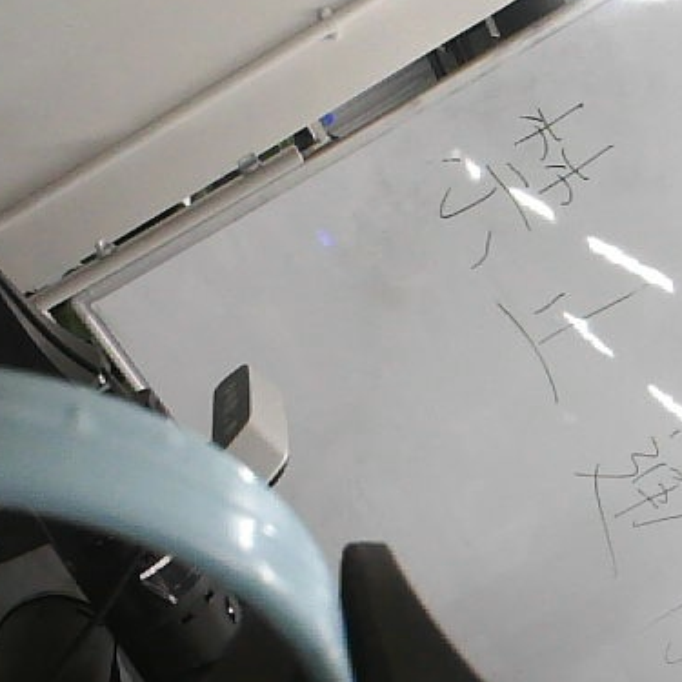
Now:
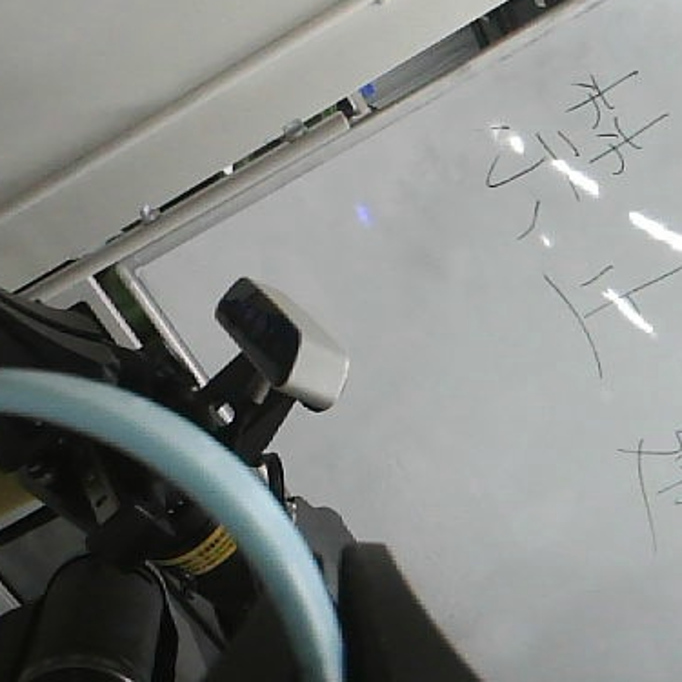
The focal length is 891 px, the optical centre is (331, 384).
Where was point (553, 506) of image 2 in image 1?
[515, 531]
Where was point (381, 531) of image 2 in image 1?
hidden
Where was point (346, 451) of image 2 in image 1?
[307, 482]
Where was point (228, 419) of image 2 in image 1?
moved
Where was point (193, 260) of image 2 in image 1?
[150, 294]
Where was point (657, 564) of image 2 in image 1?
[618, 586]
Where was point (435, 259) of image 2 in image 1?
[392, 288]
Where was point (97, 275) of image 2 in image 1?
[52, 310]
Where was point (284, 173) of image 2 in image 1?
[240, 206]
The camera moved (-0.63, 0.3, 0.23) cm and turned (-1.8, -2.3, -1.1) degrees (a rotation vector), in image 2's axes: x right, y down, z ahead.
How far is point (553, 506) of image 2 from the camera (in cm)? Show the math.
In image 1: (515, 531)
Lens distortion: small
With the camera's turn undone = (515, 531) rotated by (1.8, 2.3, 1.1) degrees = (549, 507)
Disparity in x = 549 - 553 = -4 px, too small to triangulate
Depth by eye ~ 122.3 cm
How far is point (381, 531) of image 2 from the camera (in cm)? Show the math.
In image 1: hidden, so can't triangulate
Depth by eye ~ 122.0 cm
